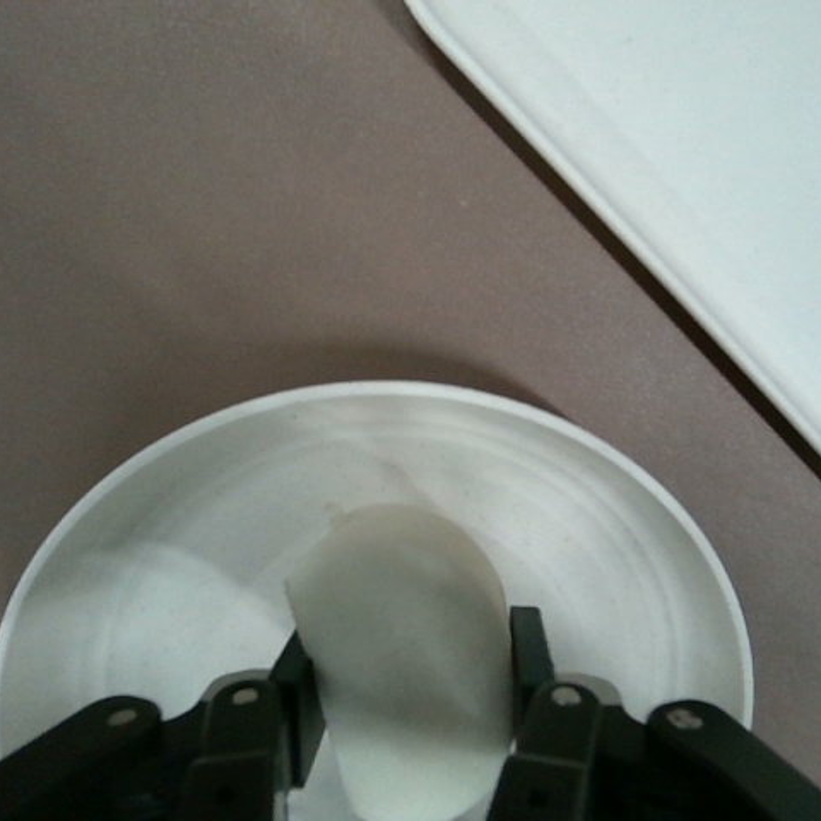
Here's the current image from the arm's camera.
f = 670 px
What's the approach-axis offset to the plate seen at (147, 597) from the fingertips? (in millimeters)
Around 11 mm to go.
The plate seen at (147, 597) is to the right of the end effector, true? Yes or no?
No
